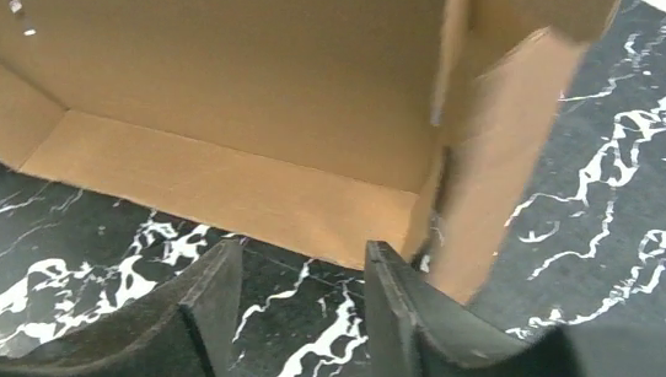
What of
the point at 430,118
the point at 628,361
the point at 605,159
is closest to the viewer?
the point at 628,361

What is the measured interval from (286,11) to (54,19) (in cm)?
14.2

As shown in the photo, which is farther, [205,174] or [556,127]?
[556,127]

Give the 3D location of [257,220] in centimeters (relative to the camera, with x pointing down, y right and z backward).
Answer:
(1.9, -4.5, -31.8)

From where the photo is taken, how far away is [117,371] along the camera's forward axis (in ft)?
0.212

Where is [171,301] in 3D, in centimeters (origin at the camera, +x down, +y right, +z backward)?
(2.0, -2.9, -9.6)

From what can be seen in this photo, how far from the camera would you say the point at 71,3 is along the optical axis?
0.270 metres

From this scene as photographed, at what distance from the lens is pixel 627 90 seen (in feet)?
1.272

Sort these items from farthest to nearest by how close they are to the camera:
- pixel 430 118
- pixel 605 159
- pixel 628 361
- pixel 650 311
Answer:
1. pixel 605 159
2. pixel 650 311
3. pixel 430 118
4. pixel 628 361

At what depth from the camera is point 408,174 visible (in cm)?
30.5

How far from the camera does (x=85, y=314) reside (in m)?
0.285

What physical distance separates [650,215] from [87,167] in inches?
13.87

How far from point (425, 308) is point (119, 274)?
250 millimetres

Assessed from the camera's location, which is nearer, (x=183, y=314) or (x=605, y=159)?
(x=183, y=314)

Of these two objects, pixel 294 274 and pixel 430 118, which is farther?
pixel 294 274

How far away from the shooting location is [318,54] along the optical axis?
0.248 meters

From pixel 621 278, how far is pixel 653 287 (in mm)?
17

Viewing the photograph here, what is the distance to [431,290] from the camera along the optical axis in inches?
4.04

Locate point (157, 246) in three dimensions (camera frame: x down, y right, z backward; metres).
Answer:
(0.034, -0.102, -0.311)

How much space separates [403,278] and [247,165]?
235mm

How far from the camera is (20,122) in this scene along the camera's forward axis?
13.51 inches

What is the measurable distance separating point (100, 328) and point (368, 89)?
19.5 cm

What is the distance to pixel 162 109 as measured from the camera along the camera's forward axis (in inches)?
12.89
